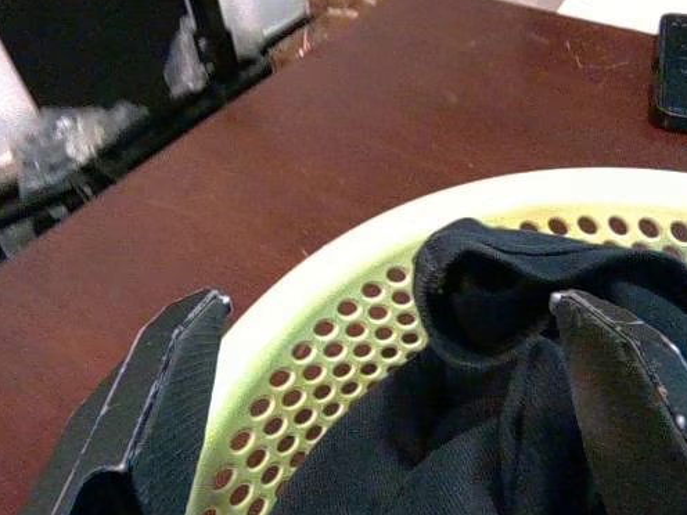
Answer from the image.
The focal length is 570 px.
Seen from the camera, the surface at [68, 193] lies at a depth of 41 inches.
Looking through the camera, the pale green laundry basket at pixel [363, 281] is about 8 inches away.
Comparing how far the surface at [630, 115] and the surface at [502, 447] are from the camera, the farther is the surface at [630, 115].
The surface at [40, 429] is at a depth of 10 inches.
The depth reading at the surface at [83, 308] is 12 inches.
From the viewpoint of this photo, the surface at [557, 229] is 8 inches away.
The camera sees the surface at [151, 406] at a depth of 3 inches.
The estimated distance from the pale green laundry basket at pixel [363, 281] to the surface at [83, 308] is 7 inches.
